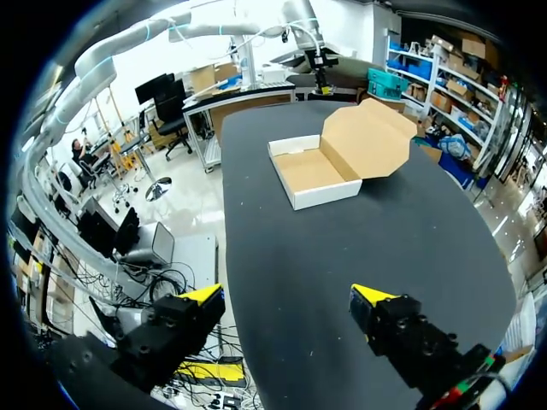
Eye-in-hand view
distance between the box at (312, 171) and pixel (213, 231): 106.5 centimeters.
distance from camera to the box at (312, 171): 40.6 centimeters.
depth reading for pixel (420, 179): 39.0 centimeters.
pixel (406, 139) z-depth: 27.6 centimeters.
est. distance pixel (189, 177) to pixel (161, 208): 46.8 centimeters.
